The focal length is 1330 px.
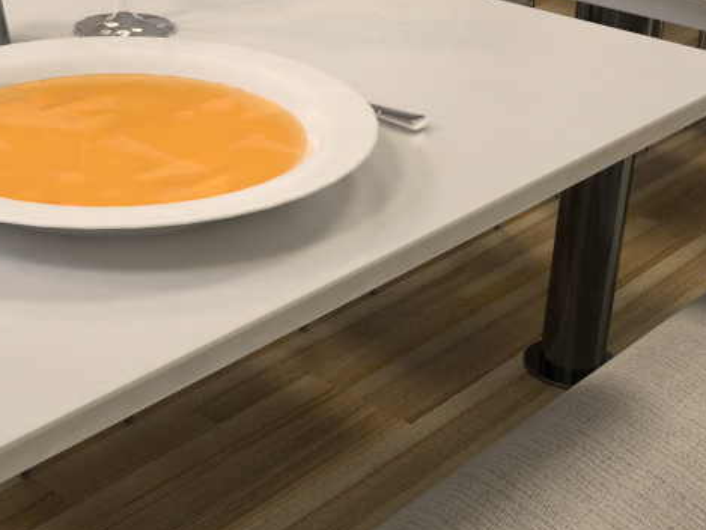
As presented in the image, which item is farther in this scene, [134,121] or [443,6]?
[443,6]

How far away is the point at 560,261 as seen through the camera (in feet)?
6.62

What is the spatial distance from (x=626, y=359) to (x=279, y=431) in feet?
2.87

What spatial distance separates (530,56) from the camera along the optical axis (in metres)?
1.06

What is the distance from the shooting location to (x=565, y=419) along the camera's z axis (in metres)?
1.04

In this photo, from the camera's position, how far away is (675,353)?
3.74 feet

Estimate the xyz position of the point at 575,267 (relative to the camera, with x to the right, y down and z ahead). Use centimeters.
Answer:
(33, 0, 200)

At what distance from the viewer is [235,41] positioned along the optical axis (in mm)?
1057

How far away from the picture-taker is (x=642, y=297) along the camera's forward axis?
2.35 metres

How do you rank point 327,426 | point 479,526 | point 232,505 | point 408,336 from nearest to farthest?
point 479,526 → point 232,505 → point 327,426 → point 408,336

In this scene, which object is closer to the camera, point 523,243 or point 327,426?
point 327,426

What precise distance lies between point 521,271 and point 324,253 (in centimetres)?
173

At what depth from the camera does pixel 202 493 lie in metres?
1.78

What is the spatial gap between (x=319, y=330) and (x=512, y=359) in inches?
12.3

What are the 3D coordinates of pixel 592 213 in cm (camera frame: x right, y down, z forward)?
(35, -8, 196)

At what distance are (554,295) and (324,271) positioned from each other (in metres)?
1.38

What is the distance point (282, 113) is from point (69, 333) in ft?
0.91

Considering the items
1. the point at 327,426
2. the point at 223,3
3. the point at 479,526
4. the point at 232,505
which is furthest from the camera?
the point at 327,426

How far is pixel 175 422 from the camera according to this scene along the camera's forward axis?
1.92m

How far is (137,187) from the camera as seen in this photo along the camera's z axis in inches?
29.2

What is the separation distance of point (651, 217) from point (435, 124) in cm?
183

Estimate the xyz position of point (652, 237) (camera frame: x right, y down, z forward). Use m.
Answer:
(0.57, -0.05, 2.58)

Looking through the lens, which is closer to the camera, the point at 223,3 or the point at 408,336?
the point at 223,3
